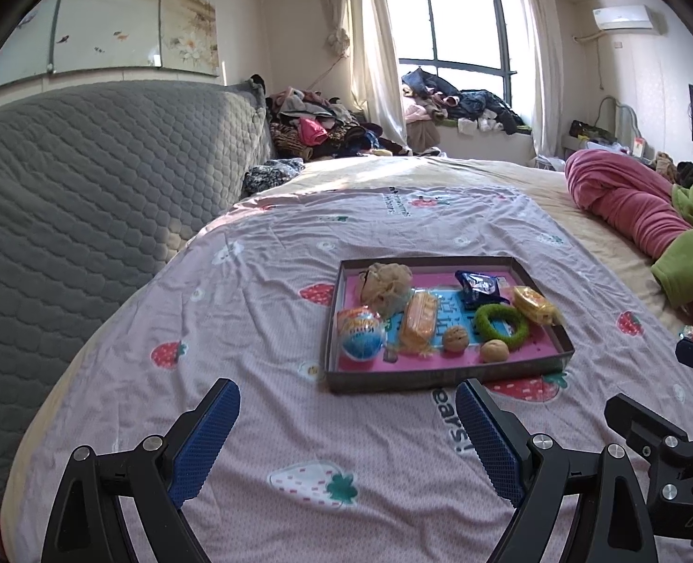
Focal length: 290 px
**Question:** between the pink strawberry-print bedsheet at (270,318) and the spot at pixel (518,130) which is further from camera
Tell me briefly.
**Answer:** Farther: the spot at pixel (518,130)

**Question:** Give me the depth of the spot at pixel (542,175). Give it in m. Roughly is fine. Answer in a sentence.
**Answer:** It's about 1.21 m away.

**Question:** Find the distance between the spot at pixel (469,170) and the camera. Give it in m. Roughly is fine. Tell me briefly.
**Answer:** 1.20 m.

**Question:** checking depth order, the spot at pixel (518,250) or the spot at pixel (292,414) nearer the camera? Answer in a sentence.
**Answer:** The spot at pixel (292,414) is nearer the lens.

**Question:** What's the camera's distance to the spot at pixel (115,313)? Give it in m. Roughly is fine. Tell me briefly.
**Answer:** Looks like 0.46 m.

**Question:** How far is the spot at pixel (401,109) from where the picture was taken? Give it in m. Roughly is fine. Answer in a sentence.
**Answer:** The depth is 2.19 m.

